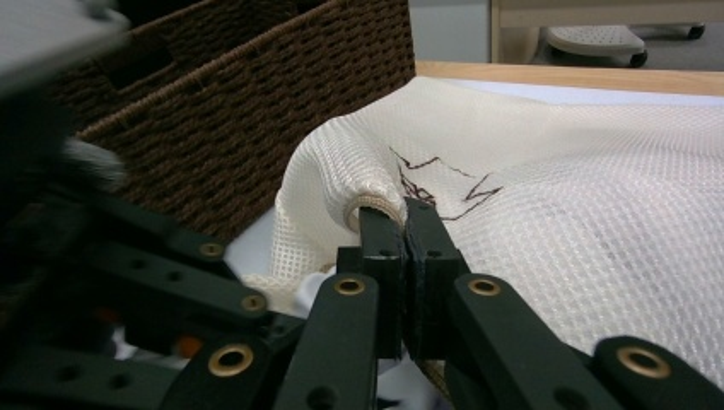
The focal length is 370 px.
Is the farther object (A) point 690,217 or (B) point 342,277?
(A) point 690,217

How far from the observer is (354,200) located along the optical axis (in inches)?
4.38

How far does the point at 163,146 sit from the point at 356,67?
0.192 m

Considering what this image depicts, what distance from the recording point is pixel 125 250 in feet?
0.333

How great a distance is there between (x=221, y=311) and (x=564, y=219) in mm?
124

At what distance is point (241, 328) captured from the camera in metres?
0.109

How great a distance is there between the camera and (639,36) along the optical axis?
1.533 meters

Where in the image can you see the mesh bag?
(554, 195)

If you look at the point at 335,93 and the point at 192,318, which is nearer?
the point at 192,318

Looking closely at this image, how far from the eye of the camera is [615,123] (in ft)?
0.899

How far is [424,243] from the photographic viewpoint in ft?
0.278

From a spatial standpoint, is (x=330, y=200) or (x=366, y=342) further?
(x=330, y=200)

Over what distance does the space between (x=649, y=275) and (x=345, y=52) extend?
29.0cm

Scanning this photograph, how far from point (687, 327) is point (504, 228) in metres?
0.060

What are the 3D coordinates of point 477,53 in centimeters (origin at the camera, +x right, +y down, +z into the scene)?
(42.8, -55.8, 136.6)

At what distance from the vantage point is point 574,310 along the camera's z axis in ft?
0.349

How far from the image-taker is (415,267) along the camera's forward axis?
0.082 metres

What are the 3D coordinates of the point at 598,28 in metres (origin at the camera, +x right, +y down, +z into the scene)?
(0.989, -0.737, 1.535)
